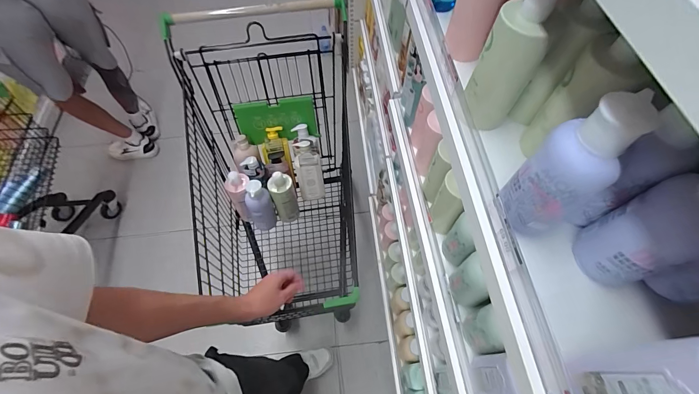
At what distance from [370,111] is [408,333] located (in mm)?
951

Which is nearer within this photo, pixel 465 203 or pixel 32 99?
pixel 465 203

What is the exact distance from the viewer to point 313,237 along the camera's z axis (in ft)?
3.607

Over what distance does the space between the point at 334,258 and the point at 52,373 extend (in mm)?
839

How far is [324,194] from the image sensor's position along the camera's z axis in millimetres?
1136

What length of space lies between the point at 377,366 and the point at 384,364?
0.090 feet

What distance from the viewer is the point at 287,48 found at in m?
0.932

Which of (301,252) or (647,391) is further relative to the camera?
(301,252)

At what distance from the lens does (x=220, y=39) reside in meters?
0.954

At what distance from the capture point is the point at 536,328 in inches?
15.81

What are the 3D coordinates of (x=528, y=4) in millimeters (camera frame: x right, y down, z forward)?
(217, -233, 394)

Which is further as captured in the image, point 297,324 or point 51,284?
point 297,324

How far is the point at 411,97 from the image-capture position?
0.846m

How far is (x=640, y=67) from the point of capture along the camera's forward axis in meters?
0.357

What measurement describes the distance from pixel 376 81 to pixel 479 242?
40.96 inches

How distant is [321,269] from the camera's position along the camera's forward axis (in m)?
1.038

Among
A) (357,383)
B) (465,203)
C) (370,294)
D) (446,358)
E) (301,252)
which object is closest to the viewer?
(465,203)

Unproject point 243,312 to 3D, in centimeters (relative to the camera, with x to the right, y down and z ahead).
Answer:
(-18.2, 19.9, 55.6)

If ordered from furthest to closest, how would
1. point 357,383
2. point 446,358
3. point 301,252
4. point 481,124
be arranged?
point 357,383 > point 301,252 > point 446,358 > point 481,124

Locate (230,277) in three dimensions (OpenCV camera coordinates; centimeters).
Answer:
(-33.5, 22.6, 91.3)

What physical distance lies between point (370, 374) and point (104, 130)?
1637 mm

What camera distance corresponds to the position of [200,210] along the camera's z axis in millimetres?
811

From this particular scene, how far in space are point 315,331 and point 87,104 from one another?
4.714 ft
